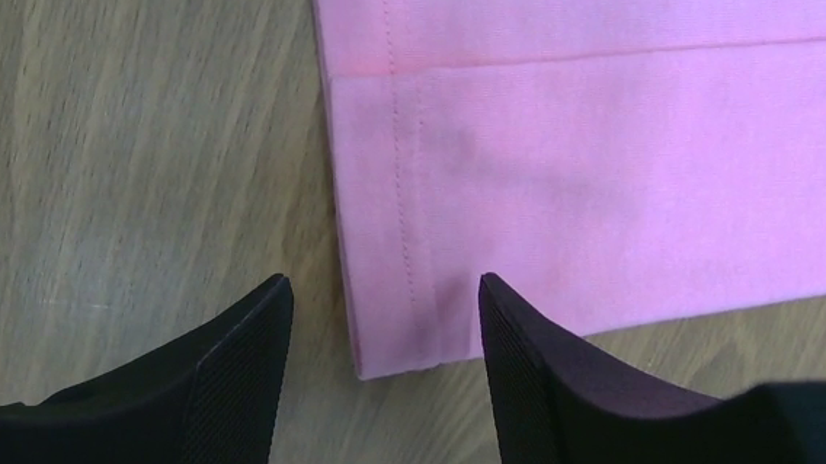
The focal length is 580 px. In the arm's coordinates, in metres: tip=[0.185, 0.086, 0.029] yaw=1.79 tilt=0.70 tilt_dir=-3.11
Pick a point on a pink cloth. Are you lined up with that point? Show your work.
Pink cloth: pixel (595, 61)
Where the gripper would land if it went straight down: (375, 268)
Gap right in the picture ≈ 0.063 m
Gap up in the picture ≈ 0.058 m
Picture right, in the arm's axes = (cos(yaw), sin(yaw)) = (cos(1.79), sin(1.79)) = (-0.217, 0.976)
Picture up, in the arm's axes = (-sin(yaw), cos(yaw)) = (-0.976, -0.217)
Move = gap right * picture right + gap up * picture up = 0.063 * (-0.217, 0.976) + 0.058 * (-0.976, -0.217) = (-0.070, 0.049) m
Goal = tip + move = (0.185, 0.086) + (-0.070, 0.049) = (0.115, 0.135) m
Distance to move = sqrt((-0.070)^2 + 0.049^2) = 0.085 m
Lined up (within 0.02 m)? 0.085 >= 0.02, so no
